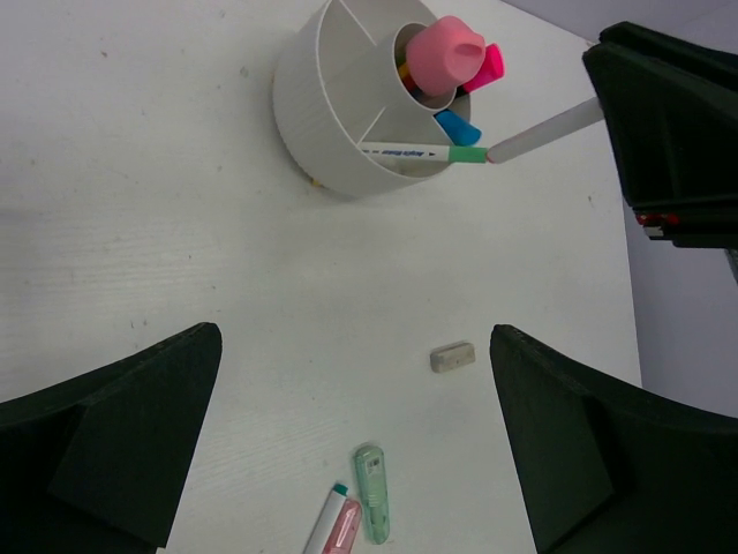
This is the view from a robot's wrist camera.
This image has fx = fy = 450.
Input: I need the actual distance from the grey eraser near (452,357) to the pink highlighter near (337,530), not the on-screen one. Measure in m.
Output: approx 0.192 m
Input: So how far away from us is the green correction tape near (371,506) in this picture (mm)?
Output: It's about 392 mm away.
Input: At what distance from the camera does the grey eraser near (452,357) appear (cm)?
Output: Around 46.0 cm.
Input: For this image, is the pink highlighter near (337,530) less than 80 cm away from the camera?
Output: yes
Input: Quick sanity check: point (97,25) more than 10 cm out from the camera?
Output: yes
